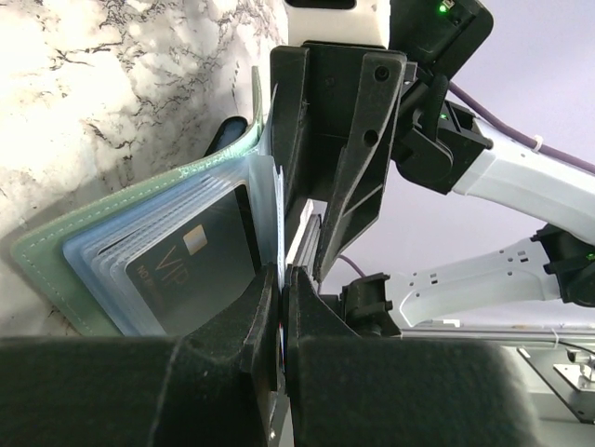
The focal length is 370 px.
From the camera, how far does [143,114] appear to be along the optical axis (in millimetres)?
188

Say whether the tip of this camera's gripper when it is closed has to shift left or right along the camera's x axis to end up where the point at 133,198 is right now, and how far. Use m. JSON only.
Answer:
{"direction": "left", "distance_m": 0.051}

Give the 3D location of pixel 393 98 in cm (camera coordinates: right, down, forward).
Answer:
(4.8, -6.6, 18.5)

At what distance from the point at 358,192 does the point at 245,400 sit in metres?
0.173

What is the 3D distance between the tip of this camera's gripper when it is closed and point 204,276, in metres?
0.033

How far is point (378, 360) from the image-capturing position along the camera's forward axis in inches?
1.28

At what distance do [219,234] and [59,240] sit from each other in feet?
0.181

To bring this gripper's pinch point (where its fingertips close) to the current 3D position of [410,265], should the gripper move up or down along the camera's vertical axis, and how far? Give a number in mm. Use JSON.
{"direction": "down", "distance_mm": 67}

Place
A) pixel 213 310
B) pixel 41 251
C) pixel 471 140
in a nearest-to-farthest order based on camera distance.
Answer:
pixel 41 251
pixel 213 310
pixel 471 140

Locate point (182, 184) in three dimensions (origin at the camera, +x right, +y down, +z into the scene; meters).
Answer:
(-0.044, -0.016, 0.135)

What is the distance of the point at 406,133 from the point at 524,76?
0.518m

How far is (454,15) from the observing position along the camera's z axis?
0.778 ft

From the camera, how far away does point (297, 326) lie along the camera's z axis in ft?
0.274

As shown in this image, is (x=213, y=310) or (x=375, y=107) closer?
(x=213, y=310)

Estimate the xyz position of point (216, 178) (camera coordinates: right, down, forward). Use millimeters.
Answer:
(-33, -19, 143)

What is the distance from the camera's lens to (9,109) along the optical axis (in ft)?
0.381

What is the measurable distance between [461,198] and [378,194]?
59.1 cm

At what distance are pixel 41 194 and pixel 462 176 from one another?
0.981 ft

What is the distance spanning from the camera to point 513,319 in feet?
2.736

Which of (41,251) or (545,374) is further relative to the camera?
(545,374)

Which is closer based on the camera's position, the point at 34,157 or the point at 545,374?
the point at 34,157

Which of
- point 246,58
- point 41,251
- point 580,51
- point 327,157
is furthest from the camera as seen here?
point 580,51

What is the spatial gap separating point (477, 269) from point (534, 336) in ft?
1.683

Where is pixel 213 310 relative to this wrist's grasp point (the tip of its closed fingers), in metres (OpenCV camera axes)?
(-0.033, 0.018, 0.016)

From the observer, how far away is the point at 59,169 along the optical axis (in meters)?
0.135

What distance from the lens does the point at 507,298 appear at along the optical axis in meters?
0.437

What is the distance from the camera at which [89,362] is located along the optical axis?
32 mm
